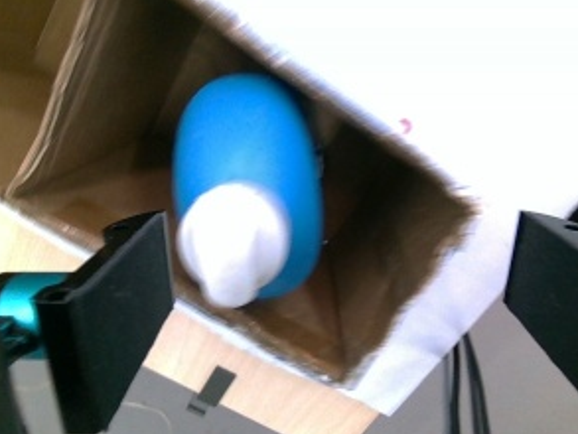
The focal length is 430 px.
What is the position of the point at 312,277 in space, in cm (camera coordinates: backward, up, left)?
(-25.4, -3.6, -1.4)

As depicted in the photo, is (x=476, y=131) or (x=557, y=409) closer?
(x=476, y=131)

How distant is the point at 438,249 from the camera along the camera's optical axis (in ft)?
0.535

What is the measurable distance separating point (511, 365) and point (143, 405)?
1.060 m

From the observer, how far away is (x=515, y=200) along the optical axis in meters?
0.320

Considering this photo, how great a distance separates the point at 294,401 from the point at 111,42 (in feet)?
1.129

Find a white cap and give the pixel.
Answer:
(249, 204)

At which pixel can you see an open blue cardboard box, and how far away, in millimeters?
(397, 275), 189 millimeters

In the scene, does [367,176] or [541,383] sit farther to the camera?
[541,383]

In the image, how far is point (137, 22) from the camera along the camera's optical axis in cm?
18.4

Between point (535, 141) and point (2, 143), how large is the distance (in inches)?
12.83

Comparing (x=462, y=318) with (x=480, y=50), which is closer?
(x=480, y=50)

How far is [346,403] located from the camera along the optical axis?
0.395 meters

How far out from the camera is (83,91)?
0.545 feet

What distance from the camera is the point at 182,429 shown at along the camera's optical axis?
4.225 feet

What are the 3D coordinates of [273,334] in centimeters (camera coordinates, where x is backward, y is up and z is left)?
(-18.7, -5.1, 0.7)

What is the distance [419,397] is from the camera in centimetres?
115.0

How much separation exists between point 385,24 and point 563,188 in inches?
7.11

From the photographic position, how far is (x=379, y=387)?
0.381 meters
